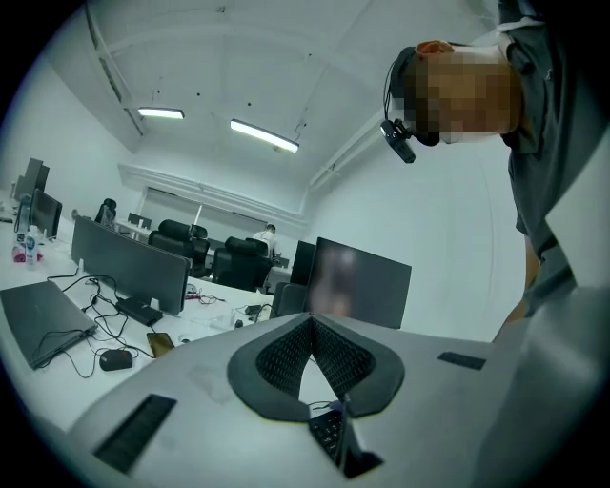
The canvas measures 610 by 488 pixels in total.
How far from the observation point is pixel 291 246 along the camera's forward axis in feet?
11.707

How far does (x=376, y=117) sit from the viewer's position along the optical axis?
47.65 inches

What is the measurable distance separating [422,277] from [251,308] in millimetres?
1217

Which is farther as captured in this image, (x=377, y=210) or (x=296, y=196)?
(x=296, y=196)

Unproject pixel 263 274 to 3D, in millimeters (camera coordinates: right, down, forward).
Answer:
(-513, 363, 1657)

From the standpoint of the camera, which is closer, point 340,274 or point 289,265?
point 340,274

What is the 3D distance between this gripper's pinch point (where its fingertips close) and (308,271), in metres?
0.612

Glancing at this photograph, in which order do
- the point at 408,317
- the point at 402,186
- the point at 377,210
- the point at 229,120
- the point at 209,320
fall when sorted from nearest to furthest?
the point at 209,320 < the point at 408,317 < the point at 402,186 < the point at 377,210 < the point at 229,120

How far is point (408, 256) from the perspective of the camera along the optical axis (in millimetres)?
1093

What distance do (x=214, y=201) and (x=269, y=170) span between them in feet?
5.007

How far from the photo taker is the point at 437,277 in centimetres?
80.9

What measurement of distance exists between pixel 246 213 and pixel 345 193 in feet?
7.751

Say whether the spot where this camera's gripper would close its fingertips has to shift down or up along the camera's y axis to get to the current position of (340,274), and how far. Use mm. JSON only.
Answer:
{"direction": "down", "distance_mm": 61}

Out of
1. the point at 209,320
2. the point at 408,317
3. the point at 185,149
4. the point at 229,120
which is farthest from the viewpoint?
the point at 185,149

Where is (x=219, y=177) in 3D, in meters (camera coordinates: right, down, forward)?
(-1.977, -1.507, 2.817)

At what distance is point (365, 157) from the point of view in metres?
2.119

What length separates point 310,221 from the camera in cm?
363.7

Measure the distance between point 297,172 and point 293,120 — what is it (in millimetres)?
1410

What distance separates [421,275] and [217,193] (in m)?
3.569

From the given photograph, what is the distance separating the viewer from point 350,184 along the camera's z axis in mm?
2368

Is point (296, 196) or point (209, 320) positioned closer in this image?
point (209, 320)

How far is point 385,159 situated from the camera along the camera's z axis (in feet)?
5.395

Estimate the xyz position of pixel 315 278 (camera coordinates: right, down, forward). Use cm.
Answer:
(3.3, 12.3, 49.1)

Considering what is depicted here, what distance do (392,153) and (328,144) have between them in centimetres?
129.9

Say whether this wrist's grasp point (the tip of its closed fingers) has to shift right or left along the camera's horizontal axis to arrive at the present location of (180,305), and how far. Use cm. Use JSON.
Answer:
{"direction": "left", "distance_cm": 50.1}

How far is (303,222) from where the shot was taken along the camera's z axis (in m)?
3.522

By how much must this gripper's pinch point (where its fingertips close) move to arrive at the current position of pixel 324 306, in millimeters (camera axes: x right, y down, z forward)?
(58, 176, 386)
